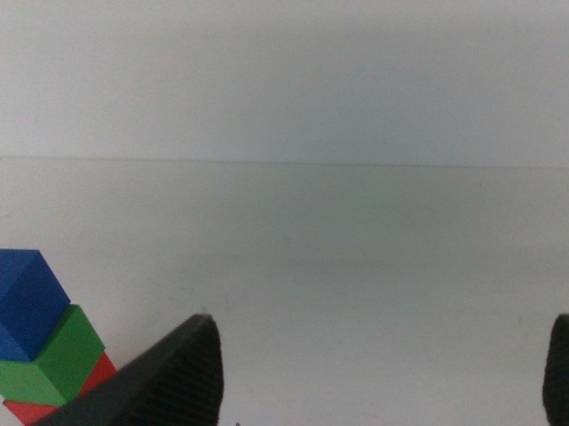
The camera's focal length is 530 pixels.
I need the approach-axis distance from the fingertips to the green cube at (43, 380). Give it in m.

0.191 m

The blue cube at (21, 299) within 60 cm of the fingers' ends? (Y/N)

Y

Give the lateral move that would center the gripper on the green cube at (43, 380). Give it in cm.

21.1 cm left

